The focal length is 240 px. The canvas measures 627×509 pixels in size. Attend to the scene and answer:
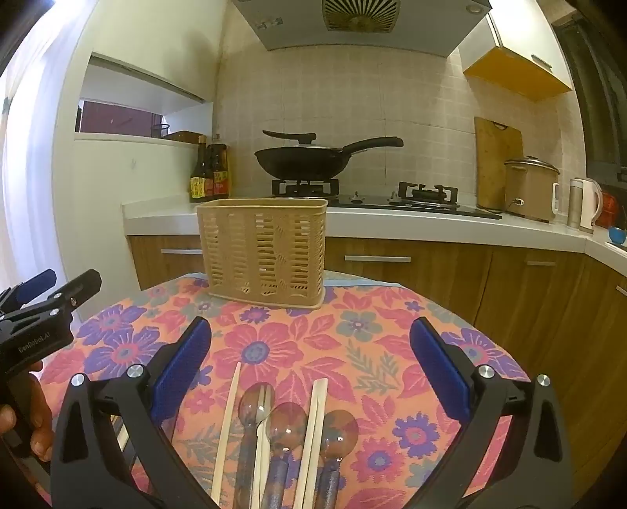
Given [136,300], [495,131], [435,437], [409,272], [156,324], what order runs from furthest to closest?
[495,131]
[409,272]
[136,300]
[156,324]
[435,437]

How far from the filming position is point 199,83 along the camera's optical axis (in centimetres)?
79.1

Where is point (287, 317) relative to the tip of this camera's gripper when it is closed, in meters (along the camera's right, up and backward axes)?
(-0.035, -0.048, -0.187)

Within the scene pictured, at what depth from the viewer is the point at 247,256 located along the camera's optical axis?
0.323 m

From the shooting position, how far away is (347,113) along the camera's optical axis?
92.3 cm

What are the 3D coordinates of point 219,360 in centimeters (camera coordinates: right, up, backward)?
(-10.0, -11.5, -22.9)

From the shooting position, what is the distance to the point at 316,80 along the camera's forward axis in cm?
88.8

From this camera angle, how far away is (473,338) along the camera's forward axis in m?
0.248

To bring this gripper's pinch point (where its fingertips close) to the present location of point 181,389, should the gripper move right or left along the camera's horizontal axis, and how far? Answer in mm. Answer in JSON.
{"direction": "left", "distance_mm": 51}

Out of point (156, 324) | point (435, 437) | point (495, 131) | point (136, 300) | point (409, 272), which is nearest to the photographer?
point (435, 437)

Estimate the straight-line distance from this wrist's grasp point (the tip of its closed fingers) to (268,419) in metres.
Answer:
0.112

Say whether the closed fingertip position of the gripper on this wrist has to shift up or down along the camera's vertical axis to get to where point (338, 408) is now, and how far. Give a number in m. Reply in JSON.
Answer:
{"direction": "down", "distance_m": 0.097}

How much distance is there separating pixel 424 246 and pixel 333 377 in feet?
1.218

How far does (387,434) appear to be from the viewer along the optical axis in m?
0.147

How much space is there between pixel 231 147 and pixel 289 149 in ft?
1.870

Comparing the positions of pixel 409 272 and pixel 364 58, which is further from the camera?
pixel 364 58

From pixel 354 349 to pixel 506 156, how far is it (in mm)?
1236

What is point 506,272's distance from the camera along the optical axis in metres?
0.474

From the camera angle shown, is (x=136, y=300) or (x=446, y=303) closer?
(x=136, y=300)

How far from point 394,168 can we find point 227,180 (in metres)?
0.734

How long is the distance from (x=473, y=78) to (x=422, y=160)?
59.5 cm

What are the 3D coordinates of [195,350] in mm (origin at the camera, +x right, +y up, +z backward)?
(-50, -41, -88)

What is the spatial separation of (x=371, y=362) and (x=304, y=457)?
0.128 m

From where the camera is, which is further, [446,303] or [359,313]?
[446,303]

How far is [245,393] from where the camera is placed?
0.622ft

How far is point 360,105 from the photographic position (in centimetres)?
90.4

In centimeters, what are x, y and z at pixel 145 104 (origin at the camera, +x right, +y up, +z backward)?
(-77.4, 69.7, -74.5)
